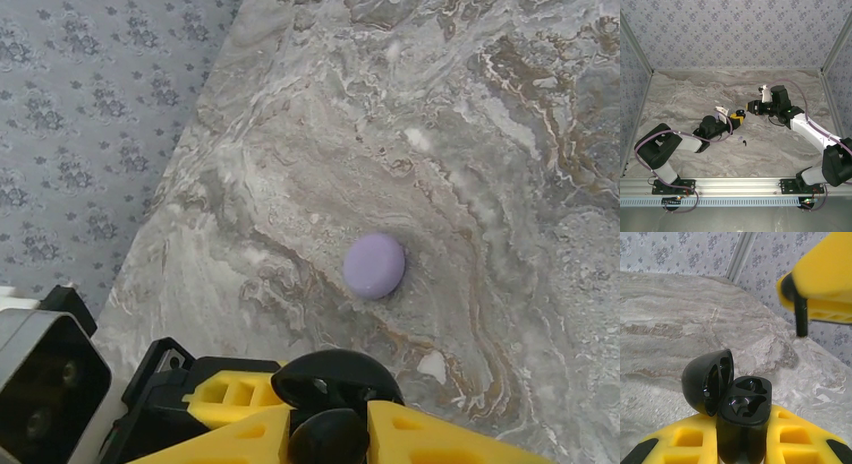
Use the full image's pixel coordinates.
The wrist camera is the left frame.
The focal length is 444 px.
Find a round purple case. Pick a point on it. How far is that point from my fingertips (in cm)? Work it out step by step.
Where the fingertips would meet: pixel (328, 426), depth ≈ 9.3 cm
Round purple case: pixel (374, 265), depth ≈ 31.8 cm
Ahead = object depth - fingertip depth = 31.8 - 9.3 = 22.5 cm
Right of the fingertips ≈ 3.6 cm
Down from the fingertips ≈ -3.1 cm
Total distance = √(ahead² + right² + down²) = √(22.5² + 3.6² + (-3.1)²) = 23.0 cm
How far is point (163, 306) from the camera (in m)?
0.536
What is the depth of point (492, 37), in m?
0.338
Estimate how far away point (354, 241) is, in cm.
36.5
